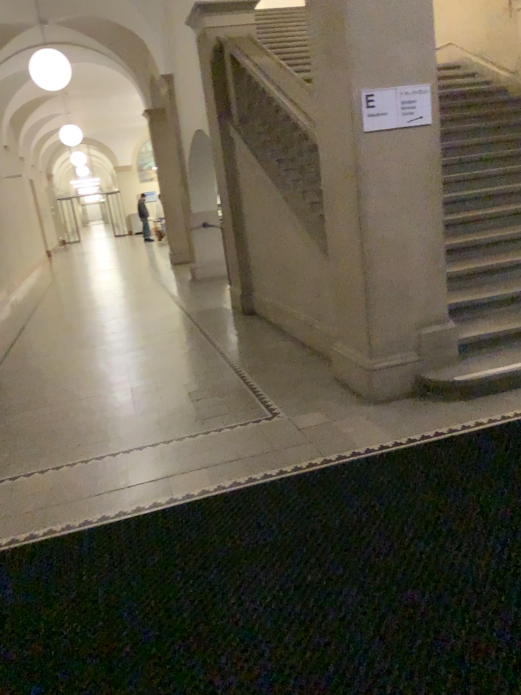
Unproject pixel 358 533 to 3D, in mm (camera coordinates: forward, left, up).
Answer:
(2370, -394, -750)

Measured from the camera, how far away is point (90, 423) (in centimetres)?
399

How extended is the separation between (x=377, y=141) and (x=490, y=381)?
5.27 ft

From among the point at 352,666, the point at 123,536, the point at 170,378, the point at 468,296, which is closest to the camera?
the point at 352,666

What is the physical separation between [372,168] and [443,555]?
84.2 inches

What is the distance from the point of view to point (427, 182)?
11.3ft

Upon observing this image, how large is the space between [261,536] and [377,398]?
4.91ft

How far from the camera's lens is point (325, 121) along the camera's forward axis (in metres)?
3.36

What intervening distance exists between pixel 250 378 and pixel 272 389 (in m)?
0.33

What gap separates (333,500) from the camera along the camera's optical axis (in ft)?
8.66

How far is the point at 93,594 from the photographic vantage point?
87.1 inches

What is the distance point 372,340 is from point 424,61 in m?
1.61

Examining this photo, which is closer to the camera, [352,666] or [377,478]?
[352,666]

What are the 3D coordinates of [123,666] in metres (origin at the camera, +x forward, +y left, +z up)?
(1.84, 0.43, -1.00)

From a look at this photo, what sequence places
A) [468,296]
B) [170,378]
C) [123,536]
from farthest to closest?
1. [170,378]
2. [468,296]
3. [123,536]

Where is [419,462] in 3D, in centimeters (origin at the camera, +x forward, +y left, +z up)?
(288, -78, -56)

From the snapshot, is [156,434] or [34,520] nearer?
[34,520]

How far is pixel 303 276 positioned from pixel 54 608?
3.36 metres

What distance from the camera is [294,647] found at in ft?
6.03

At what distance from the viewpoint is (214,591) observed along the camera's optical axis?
84.1 inches

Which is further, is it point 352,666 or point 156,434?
point 156,434

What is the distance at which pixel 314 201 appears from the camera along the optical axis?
456 centimetres

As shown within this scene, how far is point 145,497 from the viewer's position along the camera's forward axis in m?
2.87
